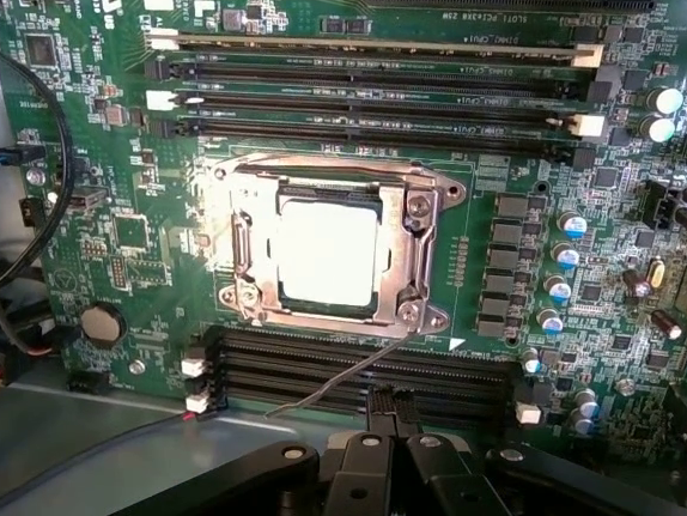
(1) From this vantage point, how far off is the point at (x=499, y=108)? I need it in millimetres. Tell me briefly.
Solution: Close to 165 mm.
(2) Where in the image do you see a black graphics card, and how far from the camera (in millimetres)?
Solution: I don't see any black graphics card in this image.
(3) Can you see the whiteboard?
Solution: No.
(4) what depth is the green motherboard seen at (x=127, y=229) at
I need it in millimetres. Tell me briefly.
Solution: 214 mm from the camera.
